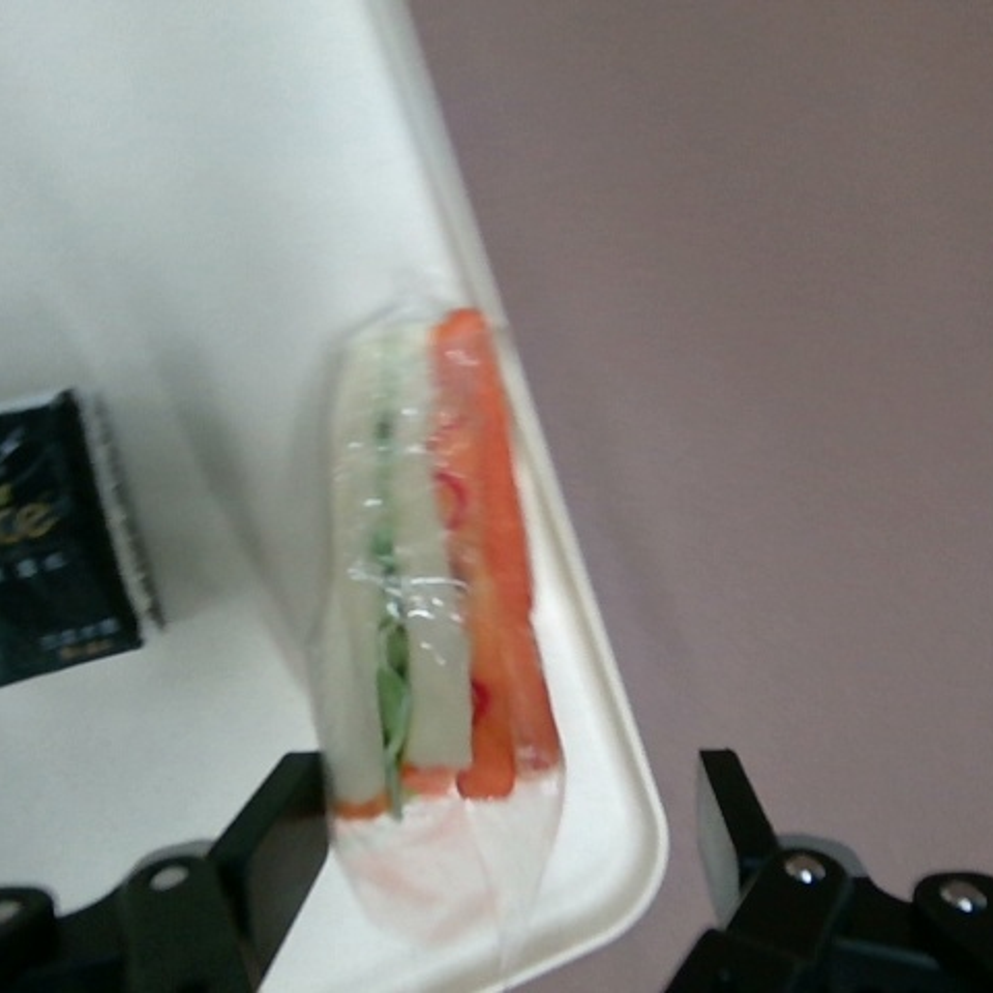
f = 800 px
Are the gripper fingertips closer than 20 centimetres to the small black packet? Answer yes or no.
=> yes
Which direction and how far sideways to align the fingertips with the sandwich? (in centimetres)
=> 1.8 to the left
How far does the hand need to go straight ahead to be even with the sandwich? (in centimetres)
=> 0.7
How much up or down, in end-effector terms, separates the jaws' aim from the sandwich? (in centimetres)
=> 2.8 up
